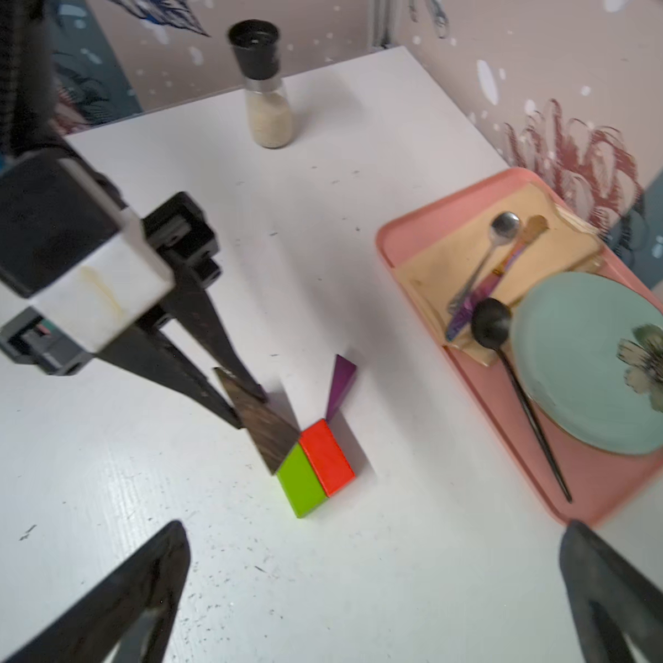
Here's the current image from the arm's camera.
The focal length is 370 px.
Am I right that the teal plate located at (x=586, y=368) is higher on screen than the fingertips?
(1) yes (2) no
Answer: (1)
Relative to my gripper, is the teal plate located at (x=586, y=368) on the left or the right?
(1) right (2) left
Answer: (1)
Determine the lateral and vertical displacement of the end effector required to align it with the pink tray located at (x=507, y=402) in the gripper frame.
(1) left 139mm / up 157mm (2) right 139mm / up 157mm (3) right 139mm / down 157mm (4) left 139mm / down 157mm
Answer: (3)
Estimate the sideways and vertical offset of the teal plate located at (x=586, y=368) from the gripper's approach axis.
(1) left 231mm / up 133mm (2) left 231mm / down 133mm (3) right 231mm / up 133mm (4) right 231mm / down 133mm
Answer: (4)
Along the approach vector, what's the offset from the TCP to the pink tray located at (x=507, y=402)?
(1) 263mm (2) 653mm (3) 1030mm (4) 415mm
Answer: (1)
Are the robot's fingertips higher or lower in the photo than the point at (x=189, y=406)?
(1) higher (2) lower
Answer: (2)
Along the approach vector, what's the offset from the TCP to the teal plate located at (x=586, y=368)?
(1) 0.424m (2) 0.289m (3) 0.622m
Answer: (2)
